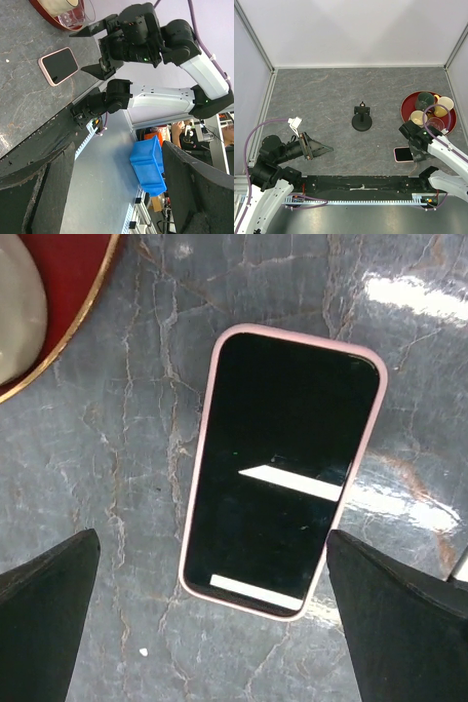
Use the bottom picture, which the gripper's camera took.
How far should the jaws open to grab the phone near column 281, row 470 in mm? ~74 millimetres
